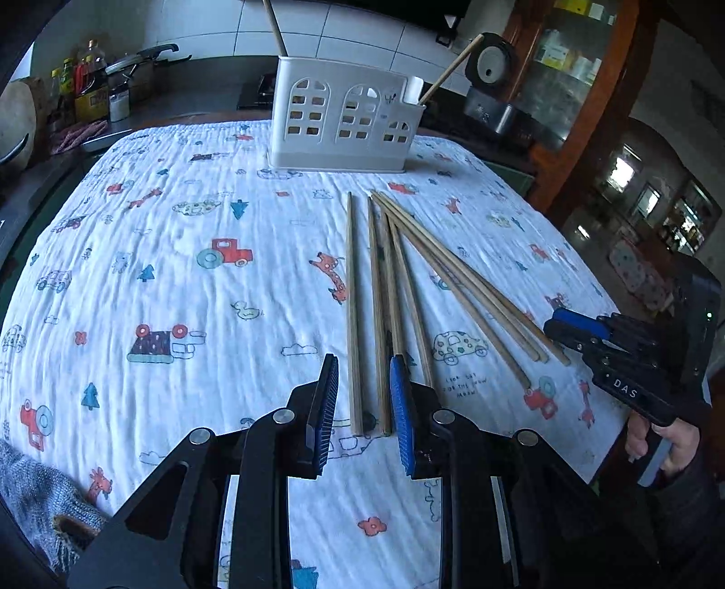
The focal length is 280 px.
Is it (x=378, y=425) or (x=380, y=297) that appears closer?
(x=378, y=425)

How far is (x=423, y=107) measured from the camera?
30.4 centimetres

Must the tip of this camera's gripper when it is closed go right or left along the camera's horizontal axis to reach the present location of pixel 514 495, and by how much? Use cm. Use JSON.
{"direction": "right", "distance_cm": 3.9}

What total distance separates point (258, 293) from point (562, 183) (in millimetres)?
1187

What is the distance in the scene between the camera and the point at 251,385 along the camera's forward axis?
0.143 meters

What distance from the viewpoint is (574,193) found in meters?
0.926

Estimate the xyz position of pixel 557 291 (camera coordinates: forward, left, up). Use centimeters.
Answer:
(28.6, -23.5, 0.2)

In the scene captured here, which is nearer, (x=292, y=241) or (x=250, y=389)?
(x=250, y=389)

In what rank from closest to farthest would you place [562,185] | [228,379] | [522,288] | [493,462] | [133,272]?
1. [493,462]
2. [228,379]
3. [133,272]
4. [522,288]
5. [562,185]

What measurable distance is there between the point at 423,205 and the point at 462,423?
288mm

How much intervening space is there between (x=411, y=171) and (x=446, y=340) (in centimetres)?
29.5

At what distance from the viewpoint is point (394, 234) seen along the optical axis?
0.847 ft

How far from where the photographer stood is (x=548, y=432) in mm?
161

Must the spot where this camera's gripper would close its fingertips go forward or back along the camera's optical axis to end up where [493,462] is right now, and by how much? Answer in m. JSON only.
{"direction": "back", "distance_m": 0.067}

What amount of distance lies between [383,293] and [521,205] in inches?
15.98

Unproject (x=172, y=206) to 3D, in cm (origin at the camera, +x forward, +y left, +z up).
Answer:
(22.1, 19.3, 8.6)

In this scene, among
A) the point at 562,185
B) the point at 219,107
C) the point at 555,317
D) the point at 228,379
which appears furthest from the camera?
the point at 562,185

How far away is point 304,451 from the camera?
68 mm

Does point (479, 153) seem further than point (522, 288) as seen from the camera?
Yes

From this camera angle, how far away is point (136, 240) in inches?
7.17

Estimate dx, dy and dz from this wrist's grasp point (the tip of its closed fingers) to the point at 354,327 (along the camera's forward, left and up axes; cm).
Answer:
(5.3, 0.8, 1.2)

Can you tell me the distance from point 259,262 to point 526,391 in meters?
0.229

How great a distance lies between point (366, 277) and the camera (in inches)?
8.62

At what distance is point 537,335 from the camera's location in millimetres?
222

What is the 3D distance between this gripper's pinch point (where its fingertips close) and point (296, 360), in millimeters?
51

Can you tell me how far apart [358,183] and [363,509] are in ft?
1.059

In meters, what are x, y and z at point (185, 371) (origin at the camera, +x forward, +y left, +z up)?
(0.134, 0.106, -0.046)
